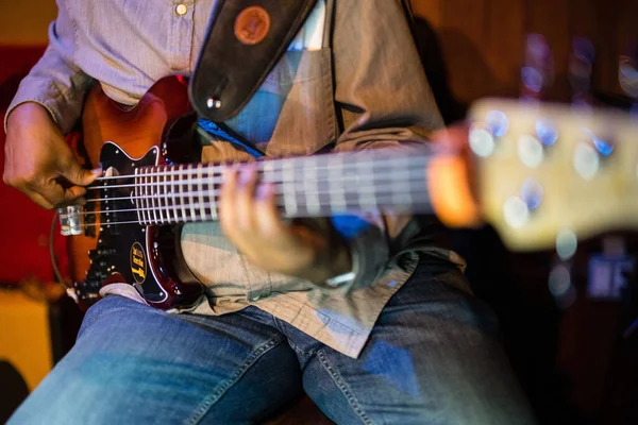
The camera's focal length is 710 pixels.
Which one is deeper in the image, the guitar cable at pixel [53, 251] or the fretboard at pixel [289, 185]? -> guitar cable
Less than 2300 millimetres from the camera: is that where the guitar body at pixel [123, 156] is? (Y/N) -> Y
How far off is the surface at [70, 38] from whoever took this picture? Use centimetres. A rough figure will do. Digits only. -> 113
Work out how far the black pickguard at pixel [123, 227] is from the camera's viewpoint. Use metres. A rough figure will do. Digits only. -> 1.01
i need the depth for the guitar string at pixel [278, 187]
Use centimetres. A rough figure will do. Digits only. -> 81
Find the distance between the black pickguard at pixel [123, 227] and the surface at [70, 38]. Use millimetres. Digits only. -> 343
